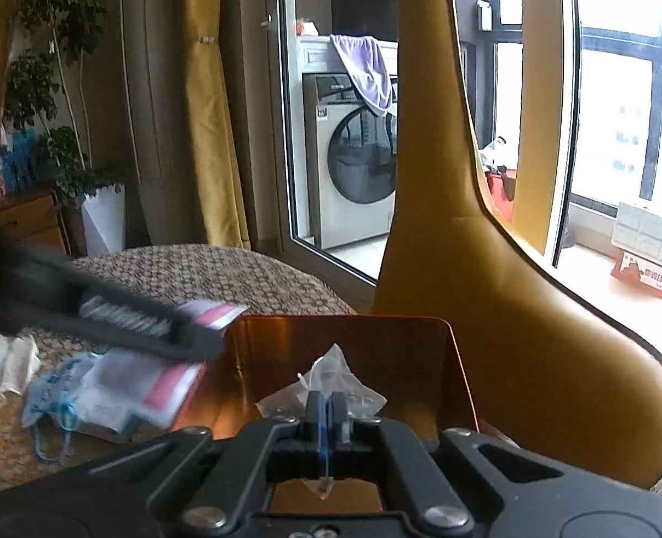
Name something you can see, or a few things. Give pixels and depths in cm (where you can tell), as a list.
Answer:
- red box (456,370): 26.1 cm
- crumpled clear plastic bag (330,376)
- packet (212,314)

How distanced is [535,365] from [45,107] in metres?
1.921

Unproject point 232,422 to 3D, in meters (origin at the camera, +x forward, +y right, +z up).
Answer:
(0.292, -0.076, -0.117)

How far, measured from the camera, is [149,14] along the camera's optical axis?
1.292m

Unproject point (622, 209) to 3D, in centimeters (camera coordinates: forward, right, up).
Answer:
(152.1, 134.2, 30.6)

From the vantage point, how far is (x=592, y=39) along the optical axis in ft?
5.190

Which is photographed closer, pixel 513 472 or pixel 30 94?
pixel 513 472

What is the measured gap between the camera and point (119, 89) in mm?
1518

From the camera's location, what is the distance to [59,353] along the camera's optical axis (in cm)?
38.1

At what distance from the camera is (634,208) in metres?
1.471

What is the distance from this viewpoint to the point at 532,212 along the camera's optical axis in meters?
0.732

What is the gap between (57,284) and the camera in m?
0.084

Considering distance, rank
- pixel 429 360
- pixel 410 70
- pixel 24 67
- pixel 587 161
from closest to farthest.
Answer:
pixel 429 360 → pixel 410 70 → pixel 24 67 → pixel 587 161

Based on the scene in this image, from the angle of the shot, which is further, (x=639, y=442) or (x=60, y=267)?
(x=639, y=442)

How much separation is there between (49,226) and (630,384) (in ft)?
6.214

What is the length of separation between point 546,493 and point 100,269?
0.666 m

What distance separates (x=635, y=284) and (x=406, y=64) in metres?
1.641

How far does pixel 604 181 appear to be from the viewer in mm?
1809
